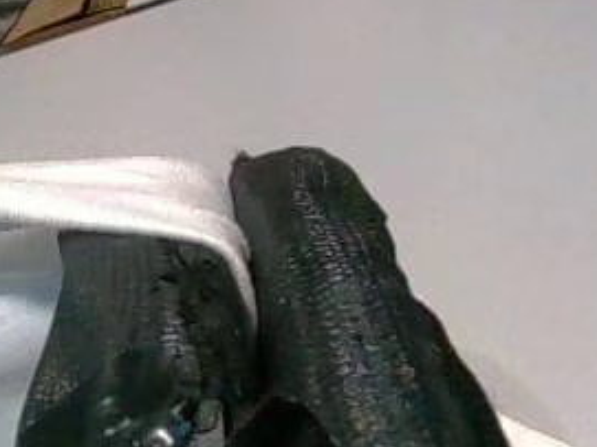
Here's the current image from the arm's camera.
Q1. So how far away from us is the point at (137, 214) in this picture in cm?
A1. 7.9

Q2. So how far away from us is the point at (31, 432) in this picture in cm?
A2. 6.3

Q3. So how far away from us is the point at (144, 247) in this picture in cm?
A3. 7.5

